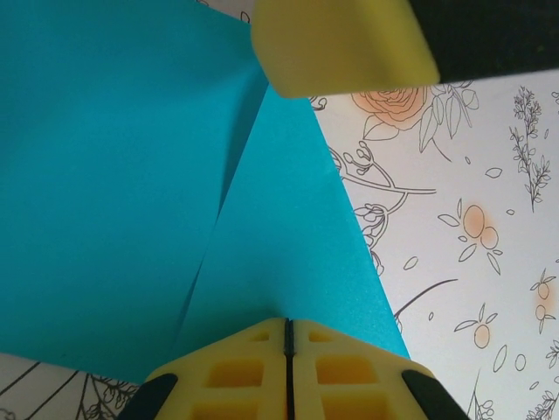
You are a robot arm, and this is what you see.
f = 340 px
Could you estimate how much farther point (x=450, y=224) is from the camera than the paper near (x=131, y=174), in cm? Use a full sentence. The depth of point (x=450, y=224) minus the depth of the paper near (x=131, y=174) comes out to 3.9 centimeters.
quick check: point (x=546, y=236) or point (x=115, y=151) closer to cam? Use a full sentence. Comparing point (x=546, y=236) with point (x=115, y=151), the nearer to the camera is point (x=115, y=151).
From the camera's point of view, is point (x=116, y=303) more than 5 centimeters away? yes
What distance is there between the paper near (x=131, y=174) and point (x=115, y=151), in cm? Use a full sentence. The distance separating the paper near (x=131, y=174) and point (x=115, y=151) is roughly 0.7 centimeters.
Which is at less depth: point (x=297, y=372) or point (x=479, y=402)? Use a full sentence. Of point (x=297, y=372) and point (x=479, y=402), the lower depth value goes to point (x=297, y=372).
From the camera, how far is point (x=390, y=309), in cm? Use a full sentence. The depth of point (x=390, y=309) is 10.9 centimeters.
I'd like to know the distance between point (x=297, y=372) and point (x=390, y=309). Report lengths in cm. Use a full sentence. The segment joining point (x=297, y=372) and point (x=390, y=309) has a length of 5.6 centimeters.
